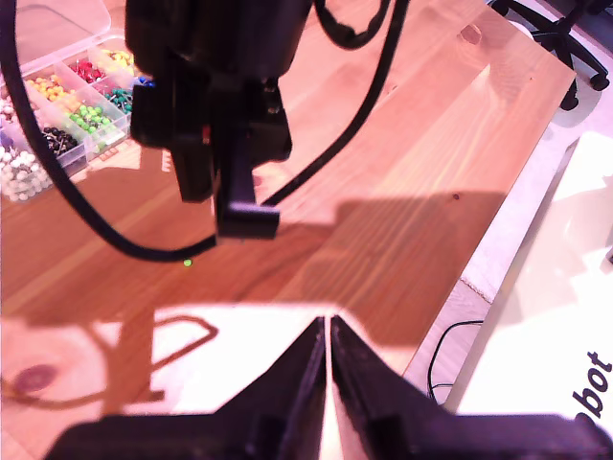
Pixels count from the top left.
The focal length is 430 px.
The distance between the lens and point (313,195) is 29.7 centimetres.
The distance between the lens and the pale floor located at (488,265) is 136.6 centimetres.
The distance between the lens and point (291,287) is 25.7 centimetres.
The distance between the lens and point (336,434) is 22.4 centimetres.
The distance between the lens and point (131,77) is 27.8 centimetres.
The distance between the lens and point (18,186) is 22.3 centimetres.
